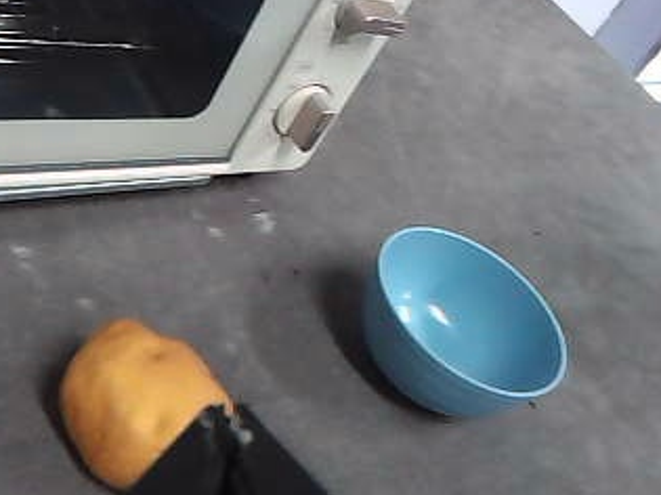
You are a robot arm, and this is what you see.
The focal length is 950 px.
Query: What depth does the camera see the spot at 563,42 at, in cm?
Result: 105.7 cm
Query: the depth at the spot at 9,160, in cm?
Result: 46.3 cm
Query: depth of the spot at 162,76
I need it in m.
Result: 0.479 m
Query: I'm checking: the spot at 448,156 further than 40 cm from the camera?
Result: yes
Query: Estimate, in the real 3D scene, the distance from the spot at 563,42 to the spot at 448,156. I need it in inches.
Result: 14.1 in
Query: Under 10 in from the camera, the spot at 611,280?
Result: no
